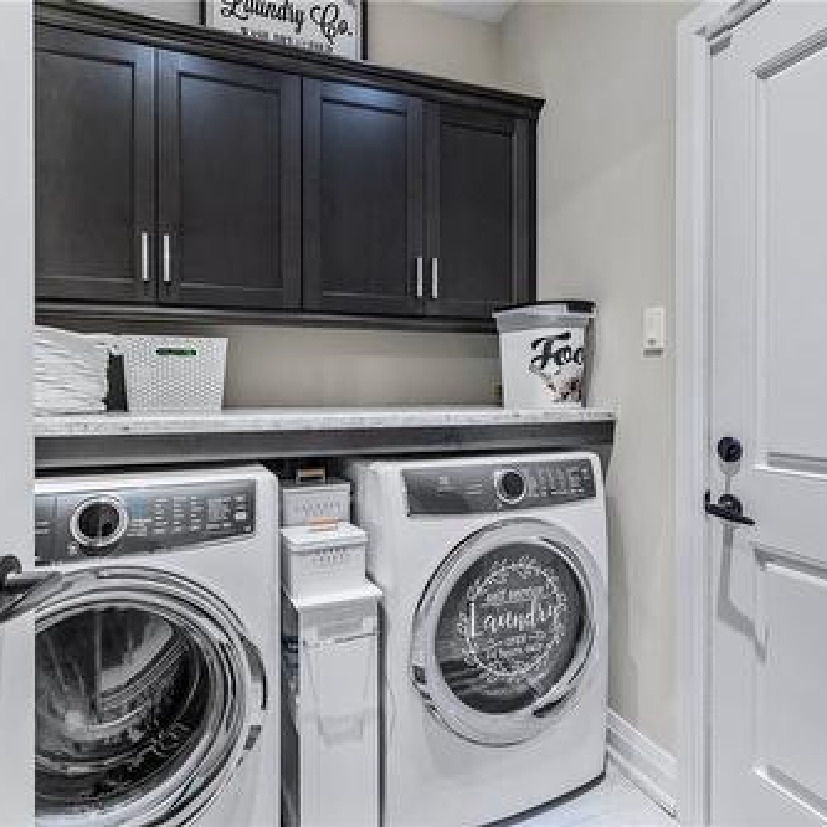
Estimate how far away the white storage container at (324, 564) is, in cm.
147.0
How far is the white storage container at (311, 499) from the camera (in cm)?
158.9
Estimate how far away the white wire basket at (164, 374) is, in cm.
181.3
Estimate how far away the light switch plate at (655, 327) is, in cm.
172.9
